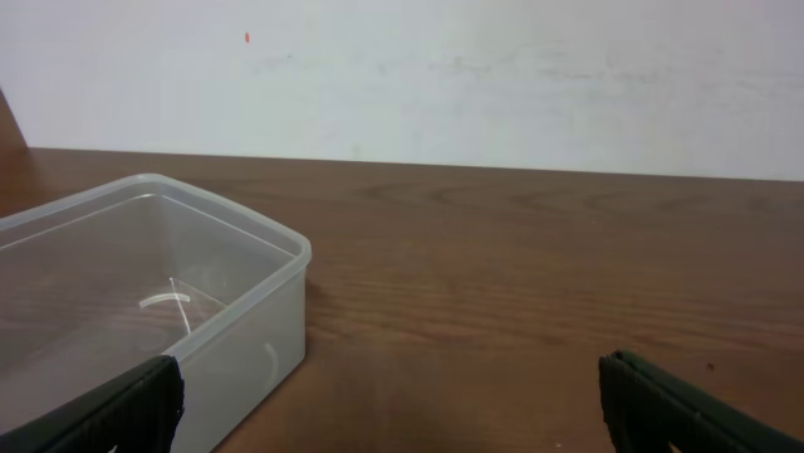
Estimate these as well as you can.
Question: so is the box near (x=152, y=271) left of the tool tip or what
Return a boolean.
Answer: True

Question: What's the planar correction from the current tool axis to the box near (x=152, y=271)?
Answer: 8.6 in left; 4.6 in down.

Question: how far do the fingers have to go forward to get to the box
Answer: 9.0 in.

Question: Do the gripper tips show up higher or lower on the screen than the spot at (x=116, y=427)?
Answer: Higher.

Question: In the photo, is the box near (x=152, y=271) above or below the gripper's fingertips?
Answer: Above.

